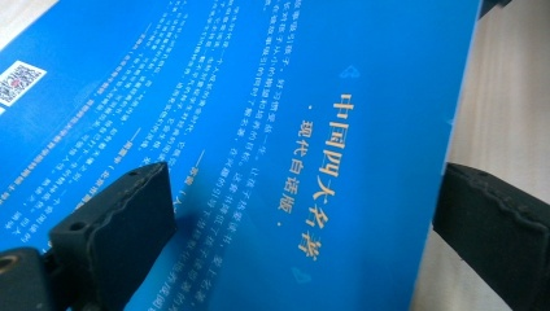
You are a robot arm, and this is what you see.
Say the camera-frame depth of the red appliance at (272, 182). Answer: I don't see any red appliance in this image.
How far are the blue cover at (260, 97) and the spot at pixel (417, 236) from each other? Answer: 6.1 cm
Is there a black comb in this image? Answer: nope
